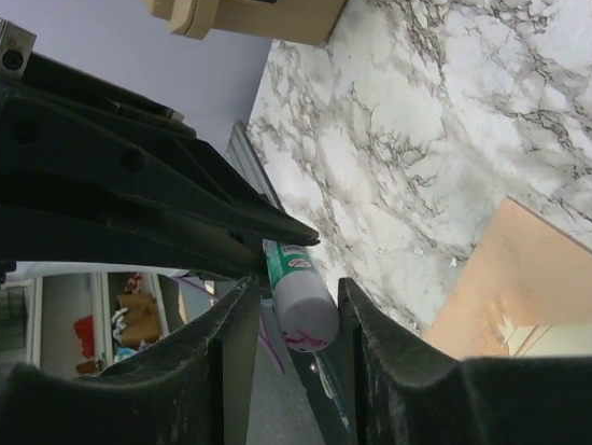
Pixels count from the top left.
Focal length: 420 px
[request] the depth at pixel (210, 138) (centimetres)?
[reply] 83 centimetres
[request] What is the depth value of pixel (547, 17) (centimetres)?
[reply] 28 centimetres
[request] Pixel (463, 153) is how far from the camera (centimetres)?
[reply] 34 centimetres
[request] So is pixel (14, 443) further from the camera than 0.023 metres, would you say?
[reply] yes
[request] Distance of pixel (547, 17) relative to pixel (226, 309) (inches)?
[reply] 12 inches
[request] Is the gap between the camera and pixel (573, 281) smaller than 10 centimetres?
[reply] no
